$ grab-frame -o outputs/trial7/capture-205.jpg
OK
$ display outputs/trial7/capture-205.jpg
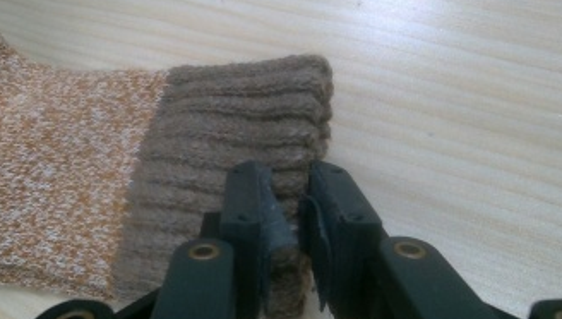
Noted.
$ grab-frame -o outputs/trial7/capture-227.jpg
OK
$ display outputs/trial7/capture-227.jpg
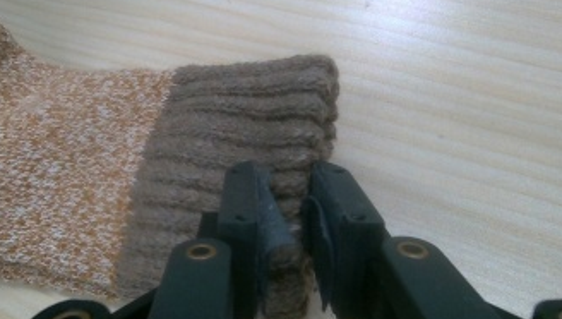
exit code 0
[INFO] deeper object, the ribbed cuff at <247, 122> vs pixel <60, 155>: Pixel <60, 155>.
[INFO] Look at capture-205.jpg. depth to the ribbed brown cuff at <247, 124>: 11.4 cm.
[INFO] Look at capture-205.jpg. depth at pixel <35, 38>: 19.8 cm.
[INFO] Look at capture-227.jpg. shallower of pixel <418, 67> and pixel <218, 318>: Pixel <218, 318>.
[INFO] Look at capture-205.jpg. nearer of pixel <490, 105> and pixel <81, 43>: Pixel <490, 105>.
